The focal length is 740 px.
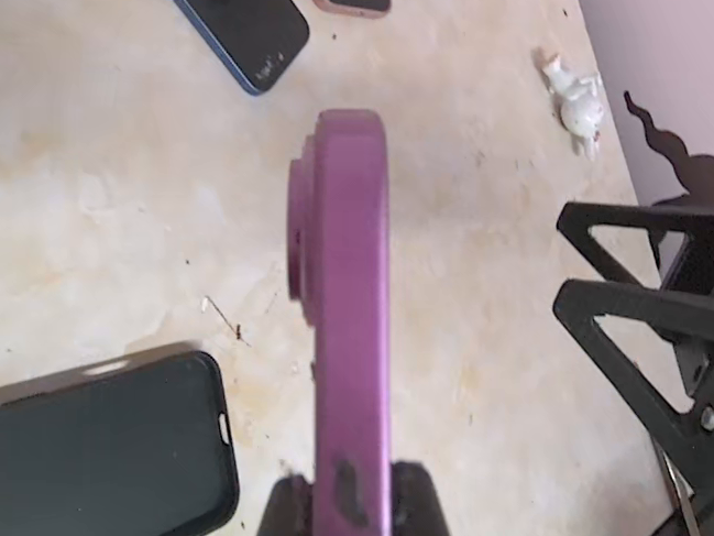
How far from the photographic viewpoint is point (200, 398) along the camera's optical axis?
372 mm

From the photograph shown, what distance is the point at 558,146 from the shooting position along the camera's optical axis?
2.170ft

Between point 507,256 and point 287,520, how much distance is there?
19.87 inches

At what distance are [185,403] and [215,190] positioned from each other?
0.101m

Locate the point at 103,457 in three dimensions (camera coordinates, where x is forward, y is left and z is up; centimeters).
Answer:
(33.6, 10.8, -7.2)

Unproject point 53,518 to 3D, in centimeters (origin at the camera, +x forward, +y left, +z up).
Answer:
(31.9, 12.2, -9.0)

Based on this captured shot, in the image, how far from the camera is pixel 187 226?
0.382 metres

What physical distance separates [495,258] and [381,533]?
19.60 inches

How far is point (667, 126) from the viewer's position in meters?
0.783

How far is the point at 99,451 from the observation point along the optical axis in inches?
13.14

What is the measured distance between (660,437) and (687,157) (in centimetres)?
56.8

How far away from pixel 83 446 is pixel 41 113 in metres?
0.138

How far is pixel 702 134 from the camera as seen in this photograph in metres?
0.759

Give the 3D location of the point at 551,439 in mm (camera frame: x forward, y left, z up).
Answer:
(572, -141, -109)

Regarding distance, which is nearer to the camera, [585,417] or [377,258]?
[377,258]

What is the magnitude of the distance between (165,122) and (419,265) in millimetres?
200

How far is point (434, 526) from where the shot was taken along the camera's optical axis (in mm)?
88

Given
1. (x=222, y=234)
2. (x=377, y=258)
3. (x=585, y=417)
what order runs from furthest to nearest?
1. (x=585, y=417)
2. (x=222, y=234)
3. (x=377, y=258)

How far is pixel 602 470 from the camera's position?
61.1cm

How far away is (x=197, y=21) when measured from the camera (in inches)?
15.55

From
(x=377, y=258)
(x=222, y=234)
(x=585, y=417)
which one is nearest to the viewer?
(x=377, y=258)

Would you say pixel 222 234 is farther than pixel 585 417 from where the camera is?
No
